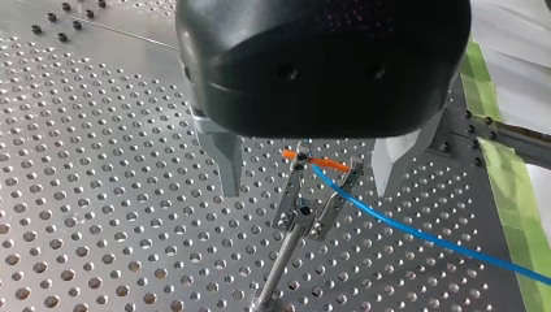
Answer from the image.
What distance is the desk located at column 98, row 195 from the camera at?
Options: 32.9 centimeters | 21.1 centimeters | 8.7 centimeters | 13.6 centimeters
32.9 centimeters
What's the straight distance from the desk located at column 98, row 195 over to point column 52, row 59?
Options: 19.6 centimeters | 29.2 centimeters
19.6 centimeters
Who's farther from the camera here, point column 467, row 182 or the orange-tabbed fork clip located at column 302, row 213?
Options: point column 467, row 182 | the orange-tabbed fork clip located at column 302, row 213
point column 467, row 182
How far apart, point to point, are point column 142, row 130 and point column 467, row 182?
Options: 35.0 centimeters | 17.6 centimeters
35.0 centimeters
